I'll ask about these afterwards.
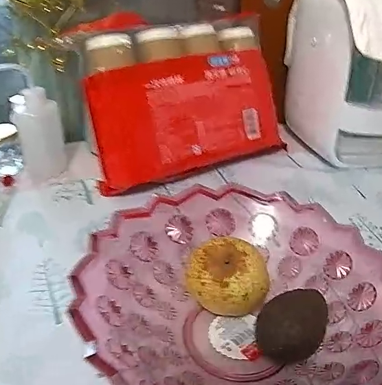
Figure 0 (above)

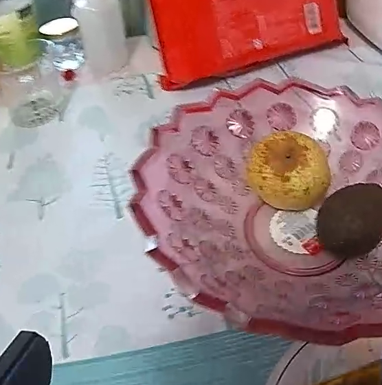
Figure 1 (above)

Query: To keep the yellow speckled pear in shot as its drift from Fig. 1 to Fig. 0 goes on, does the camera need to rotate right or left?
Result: Left
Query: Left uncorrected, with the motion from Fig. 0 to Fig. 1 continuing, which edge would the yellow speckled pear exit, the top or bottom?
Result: Top
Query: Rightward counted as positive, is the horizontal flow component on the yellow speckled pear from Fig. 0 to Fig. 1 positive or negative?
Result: Positive
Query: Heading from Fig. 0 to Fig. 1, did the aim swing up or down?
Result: Down
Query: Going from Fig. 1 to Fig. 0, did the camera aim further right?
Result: Yes
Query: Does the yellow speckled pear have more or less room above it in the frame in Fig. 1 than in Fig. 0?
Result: Less
